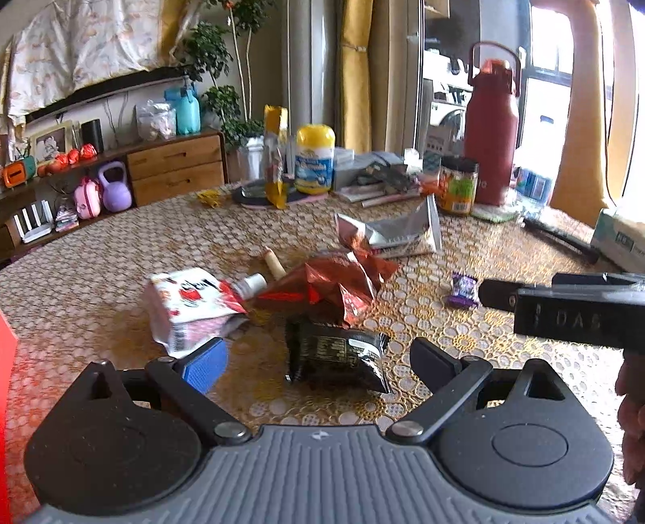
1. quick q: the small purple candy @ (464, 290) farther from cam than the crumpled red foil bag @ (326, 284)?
Yes.
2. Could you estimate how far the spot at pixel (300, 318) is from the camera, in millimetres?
202 millimetres.
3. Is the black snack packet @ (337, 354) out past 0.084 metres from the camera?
Yes.
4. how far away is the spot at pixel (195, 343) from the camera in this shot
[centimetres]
20.0 centimetres.
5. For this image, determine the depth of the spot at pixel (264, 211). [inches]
16.4 inches.
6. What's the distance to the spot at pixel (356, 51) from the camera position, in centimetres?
123.0 centimetres.
